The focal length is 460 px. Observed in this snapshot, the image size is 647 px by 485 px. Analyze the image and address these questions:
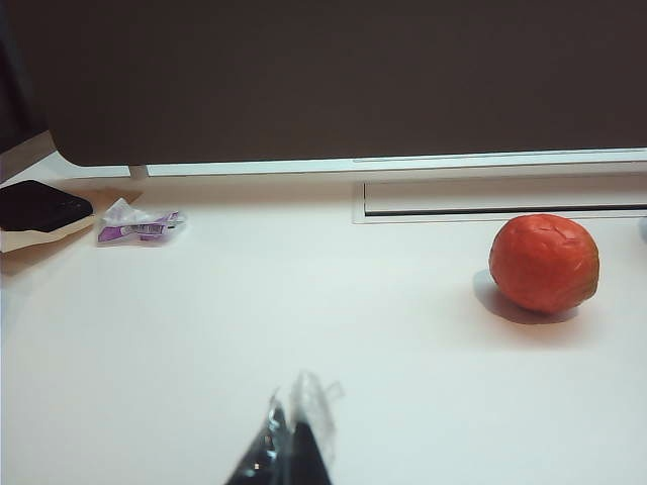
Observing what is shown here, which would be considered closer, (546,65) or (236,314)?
(236,314)

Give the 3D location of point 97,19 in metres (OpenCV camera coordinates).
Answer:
(-0.270, -0.258, 0.529)

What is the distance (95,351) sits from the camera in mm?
345

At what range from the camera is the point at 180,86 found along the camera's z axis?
1.876 ft

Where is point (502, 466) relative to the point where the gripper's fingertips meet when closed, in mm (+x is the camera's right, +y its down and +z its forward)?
(100, 80, 149)

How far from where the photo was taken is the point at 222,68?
0.555 metres

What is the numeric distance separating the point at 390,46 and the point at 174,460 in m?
0.467

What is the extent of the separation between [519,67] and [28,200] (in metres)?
0.609

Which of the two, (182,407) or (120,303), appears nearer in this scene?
(182,407)

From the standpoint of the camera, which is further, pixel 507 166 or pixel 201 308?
pixel 507 166

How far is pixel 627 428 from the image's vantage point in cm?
25.9

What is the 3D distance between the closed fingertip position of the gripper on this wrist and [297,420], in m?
0.196

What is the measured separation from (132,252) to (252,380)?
0.238 meters

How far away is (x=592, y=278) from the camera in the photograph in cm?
31.6

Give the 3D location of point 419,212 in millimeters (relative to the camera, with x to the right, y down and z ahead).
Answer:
(97, -35, 510)

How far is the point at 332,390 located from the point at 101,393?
0.506ft

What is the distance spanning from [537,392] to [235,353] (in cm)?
20.3

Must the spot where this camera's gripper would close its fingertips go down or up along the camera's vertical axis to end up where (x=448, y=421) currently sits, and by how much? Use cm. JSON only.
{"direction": "down", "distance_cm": 6.7}

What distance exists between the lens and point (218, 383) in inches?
12.14

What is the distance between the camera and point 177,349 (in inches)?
13.41

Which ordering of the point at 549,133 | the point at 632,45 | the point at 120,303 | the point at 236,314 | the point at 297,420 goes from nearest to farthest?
the point at 297,420, the point at 236,314, the point at 120,303, the point at 632,45, the point at 549,133

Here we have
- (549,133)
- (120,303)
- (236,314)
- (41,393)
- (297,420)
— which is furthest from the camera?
(549,133)

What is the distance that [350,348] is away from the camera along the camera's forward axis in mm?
329

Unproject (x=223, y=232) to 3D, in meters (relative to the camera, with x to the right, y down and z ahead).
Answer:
(-0.118, -0.012, 0.498)

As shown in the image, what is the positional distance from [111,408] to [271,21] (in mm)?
428

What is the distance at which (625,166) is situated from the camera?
585 mm

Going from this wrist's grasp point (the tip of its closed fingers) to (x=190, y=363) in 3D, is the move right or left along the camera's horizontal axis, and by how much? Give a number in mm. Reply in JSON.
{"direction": "left", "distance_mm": 91}
